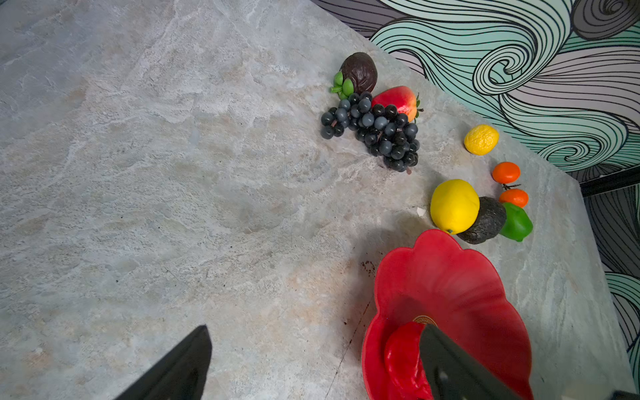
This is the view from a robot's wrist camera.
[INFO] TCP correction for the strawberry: Right by 14.0 cm; up by 7.3 cm.
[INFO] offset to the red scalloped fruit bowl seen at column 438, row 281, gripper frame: Right by 18.0 cm; down by 14.6 cm; forward by 17.8 cm.
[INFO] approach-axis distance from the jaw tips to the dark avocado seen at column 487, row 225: 23.4 cm.
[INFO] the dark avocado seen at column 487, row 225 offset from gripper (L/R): Right by 27.2 cm.
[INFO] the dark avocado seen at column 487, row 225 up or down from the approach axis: Down.
